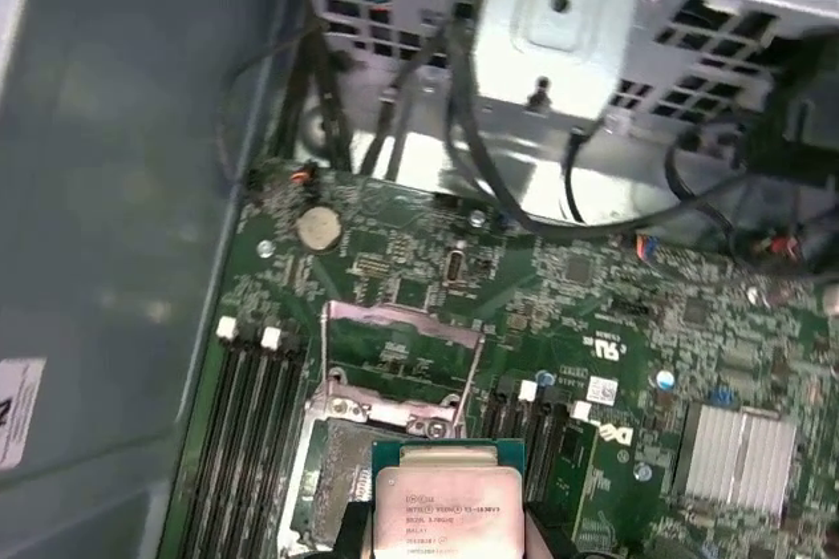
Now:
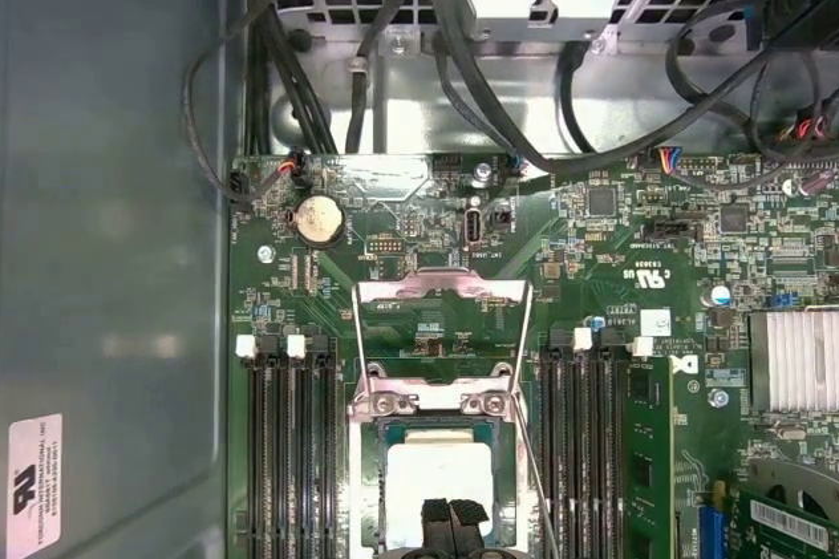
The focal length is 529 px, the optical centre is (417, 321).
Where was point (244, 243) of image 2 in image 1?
[248, 235]
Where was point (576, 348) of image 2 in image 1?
[521, 398]
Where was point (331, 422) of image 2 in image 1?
[288, 412]
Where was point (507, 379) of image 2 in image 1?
[453, 410]
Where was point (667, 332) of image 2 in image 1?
[610, 402]
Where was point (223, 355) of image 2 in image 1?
[206, 330]
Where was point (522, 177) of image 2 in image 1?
[511, 231]
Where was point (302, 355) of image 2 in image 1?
[274, 347]
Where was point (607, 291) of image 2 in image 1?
[564, 352]
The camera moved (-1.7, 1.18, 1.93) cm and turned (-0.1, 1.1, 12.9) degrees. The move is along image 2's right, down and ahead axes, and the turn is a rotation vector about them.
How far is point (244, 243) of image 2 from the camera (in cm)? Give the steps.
Match in image 1: (248, 235)
Lens distortion: small
Corrected for the turn = (248, 235) rotated by (0.1, -1.1, -12.9) degrees = (222, 275)
Shift in y = 275 − 243 = 32 px
Pixels from centre = 275 − 321 = -46 px
Depth = (focal length × move down − pixels from centre × move ahead) ÷ shift = (529 × 1.18 − (-46) × 1.93) ÷ 32 = (624.22 − (-88.78)) ÷ 32 = 713 ÷ 32 = 22.3 cm
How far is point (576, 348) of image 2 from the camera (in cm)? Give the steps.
Match in image 1: (521, 398)
Lens distortion: small
Corrected for the turn = (521, 398) rotated by (0.1, -1.1, -12.9) degrees = (525, 373)
Shift in x = 525 − 576 = -51 px
Pixels from centre = 525 − 417 = 108 px
Depth = (focal length × move right − pixels from centre × move ahead) ÷ shift = (529 × (-1.7) − 108 × 1.93) ÷ (-51) = (-899.3 − 208.44) ÷ (-51) = -1107.74 ÷ (-51) = 21.7 cm
